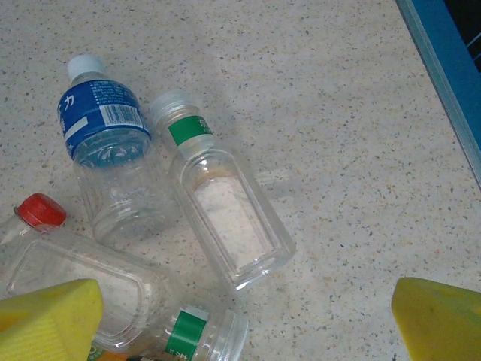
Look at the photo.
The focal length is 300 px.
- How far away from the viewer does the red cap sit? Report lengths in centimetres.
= 21
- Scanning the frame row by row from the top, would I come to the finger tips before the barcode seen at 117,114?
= no
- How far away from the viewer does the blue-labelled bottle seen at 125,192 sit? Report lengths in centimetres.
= 20
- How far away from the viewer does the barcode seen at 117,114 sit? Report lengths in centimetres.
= 22
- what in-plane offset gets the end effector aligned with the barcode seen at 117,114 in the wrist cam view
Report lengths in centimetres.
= left: 10, up: 2
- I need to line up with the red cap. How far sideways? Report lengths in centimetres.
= left: 15
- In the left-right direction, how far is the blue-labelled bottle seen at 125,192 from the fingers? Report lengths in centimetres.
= left: 8
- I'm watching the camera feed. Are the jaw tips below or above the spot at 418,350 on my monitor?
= above
